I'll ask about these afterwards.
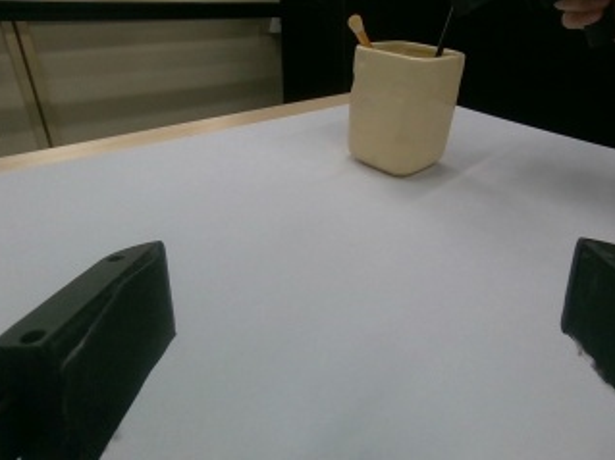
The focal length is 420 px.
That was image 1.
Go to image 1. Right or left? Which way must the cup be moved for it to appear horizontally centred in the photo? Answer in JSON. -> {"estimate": "left"}
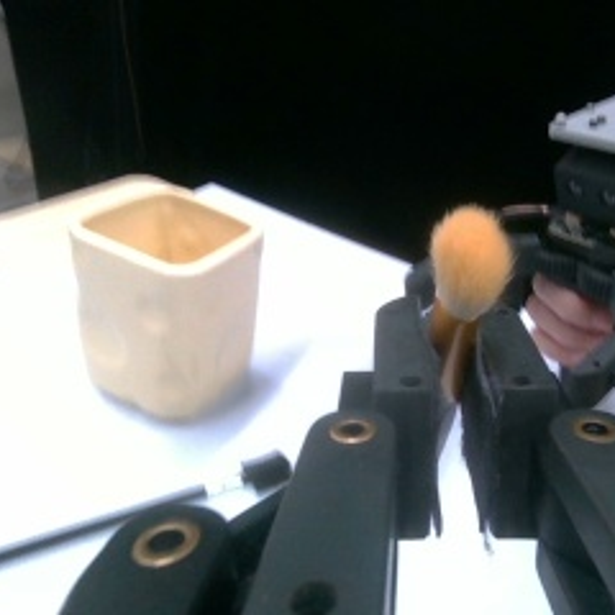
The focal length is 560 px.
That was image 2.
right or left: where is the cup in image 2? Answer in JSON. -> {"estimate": "left"}
